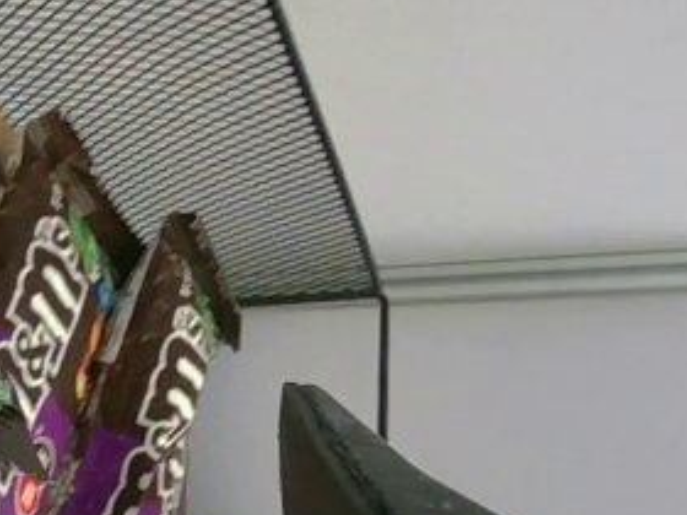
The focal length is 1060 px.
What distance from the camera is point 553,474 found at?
930 mm

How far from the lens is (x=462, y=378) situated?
38.05 inches

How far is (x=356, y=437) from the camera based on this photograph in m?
0.124

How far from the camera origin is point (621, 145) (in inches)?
29.70

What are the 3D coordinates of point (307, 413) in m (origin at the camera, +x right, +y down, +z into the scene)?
(-0.005, 0.020, 0.136)

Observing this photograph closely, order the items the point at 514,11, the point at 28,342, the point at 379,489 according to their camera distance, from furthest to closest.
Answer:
the point at 514,11, the point at 28,342, the point at 379,489

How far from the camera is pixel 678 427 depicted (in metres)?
0.927

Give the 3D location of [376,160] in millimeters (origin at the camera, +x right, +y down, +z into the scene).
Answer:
(19, -67, 757)

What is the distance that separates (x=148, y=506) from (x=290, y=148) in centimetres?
11.0

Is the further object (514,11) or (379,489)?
(514,11)

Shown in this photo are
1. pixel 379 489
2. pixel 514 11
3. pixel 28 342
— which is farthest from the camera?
pixel 514 11

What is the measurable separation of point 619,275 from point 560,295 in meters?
0.049

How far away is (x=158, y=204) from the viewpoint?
32.1cm

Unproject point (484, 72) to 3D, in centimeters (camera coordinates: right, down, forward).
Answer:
(7.8, -10.7, 64.7)

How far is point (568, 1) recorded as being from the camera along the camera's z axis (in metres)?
0.578

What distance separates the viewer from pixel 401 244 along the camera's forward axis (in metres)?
0.928

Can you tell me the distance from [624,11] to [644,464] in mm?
454

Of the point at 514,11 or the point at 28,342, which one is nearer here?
the point at 28,342

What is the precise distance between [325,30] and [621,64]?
17.7 centimetres

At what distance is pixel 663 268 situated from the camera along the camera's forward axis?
0.950 m

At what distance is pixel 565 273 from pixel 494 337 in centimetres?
8.0

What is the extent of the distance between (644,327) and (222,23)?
768 mm
